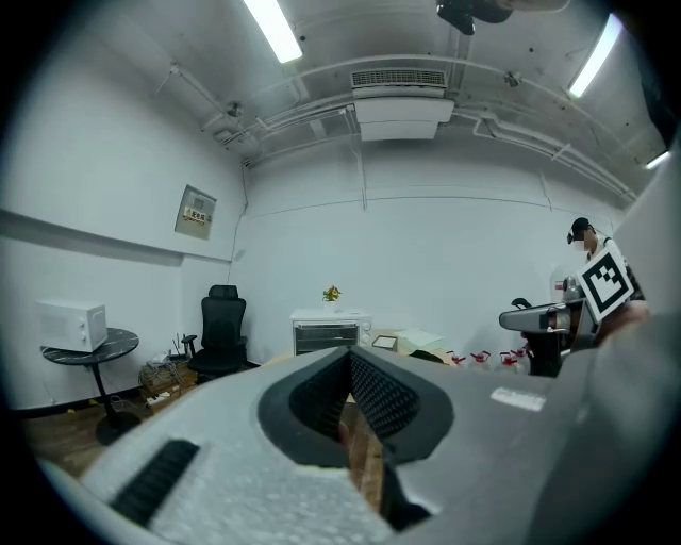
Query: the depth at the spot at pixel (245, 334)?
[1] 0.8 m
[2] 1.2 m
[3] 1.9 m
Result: 3
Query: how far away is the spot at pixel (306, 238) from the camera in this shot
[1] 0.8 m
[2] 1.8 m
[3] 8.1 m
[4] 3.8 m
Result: 2
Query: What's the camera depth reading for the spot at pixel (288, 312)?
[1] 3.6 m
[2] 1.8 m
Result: 2
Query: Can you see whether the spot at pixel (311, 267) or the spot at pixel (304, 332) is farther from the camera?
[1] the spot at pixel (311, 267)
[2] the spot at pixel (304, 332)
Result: 1
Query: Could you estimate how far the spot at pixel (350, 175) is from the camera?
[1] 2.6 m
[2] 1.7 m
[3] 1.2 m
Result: 2
